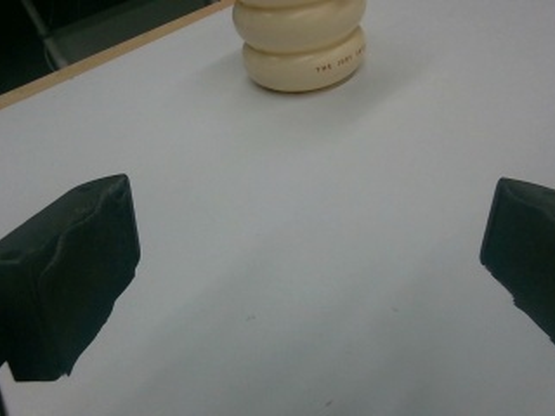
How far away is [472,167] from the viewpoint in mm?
213

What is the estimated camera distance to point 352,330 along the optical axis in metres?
0.16

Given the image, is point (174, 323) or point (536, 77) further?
point (536, 77)

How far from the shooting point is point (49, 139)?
1.011 ft

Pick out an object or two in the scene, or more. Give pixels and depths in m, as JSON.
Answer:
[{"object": "pot", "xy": [302, 47], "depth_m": 0.268}]

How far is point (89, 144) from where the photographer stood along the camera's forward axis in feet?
0.96

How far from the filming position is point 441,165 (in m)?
0.22

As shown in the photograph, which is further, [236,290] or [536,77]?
[536,77]

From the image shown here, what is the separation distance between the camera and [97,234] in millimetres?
78

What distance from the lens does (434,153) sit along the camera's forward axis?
0.740ft

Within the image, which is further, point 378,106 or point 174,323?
point 378,106

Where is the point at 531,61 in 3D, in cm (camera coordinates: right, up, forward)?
(19.4, 11.2, 28.3)

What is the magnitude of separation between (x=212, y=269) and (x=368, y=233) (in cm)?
8.1

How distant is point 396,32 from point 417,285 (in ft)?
0.91

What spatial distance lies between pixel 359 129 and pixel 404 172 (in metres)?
0.05

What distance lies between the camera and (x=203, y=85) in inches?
13.13

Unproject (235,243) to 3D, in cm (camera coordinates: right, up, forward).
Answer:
(-2.2, -1.9, 20.0)

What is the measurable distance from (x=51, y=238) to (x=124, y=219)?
21mm
